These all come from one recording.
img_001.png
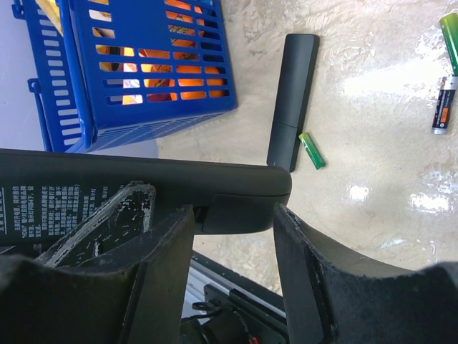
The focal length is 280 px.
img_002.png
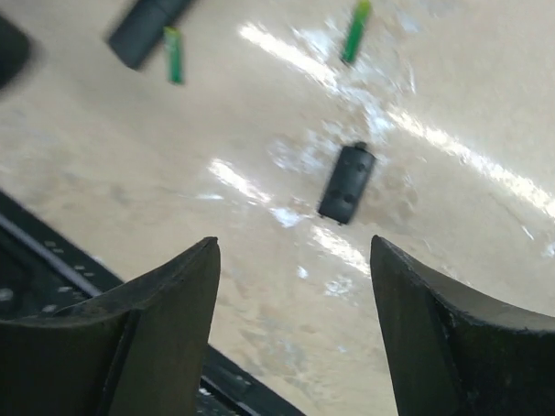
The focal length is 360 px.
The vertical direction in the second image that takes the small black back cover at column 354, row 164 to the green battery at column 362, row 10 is up.
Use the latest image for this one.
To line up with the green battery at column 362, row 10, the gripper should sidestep right.
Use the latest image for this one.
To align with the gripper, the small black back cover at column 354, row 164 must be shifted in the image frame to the left.
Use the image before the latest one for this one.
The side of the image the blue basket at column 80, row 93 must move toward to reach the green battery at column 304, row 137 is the right.
